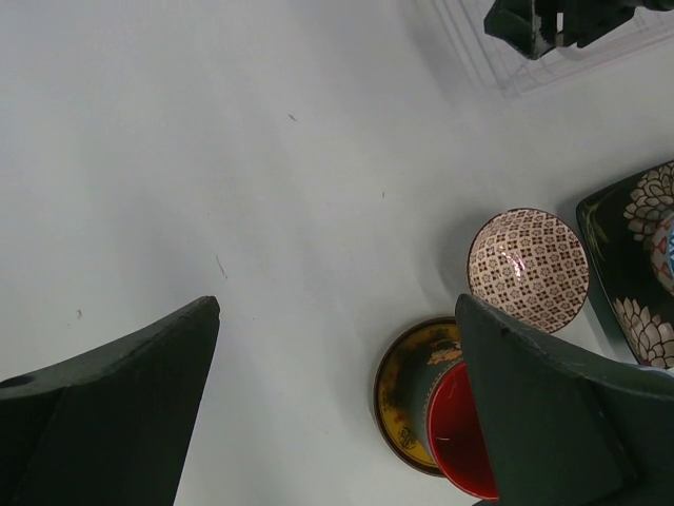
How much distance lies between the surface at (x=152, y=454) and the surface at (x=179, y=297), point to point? 31.5 centimeters
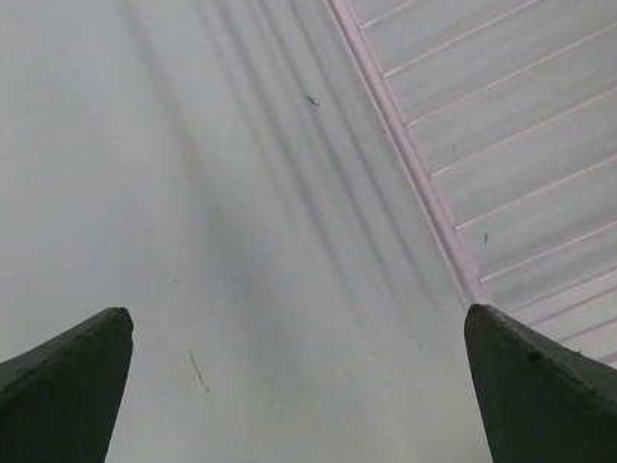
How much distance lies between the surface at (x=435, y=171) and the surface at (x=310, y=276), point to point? 8.8 centimeters
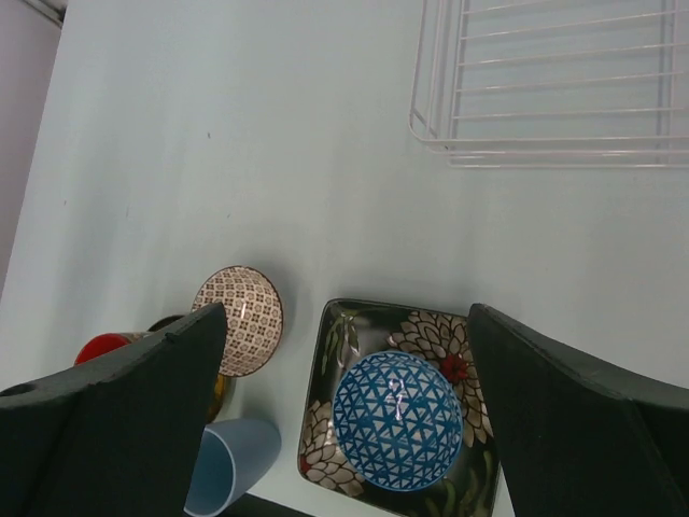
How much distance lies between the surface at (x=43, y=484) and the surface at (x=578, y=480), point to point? 9.1 centimeters
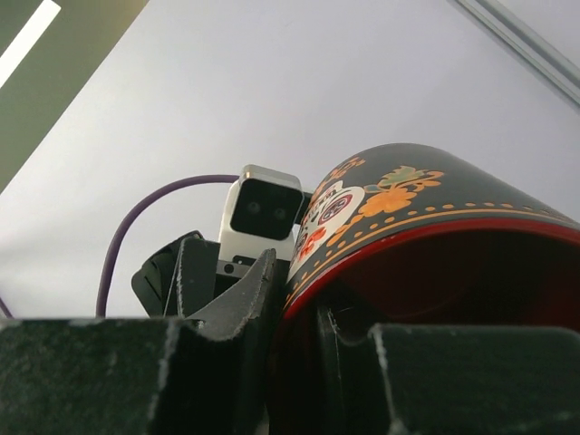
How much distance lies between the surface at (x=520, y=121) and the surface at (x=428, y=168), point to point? 57.3 centimeters
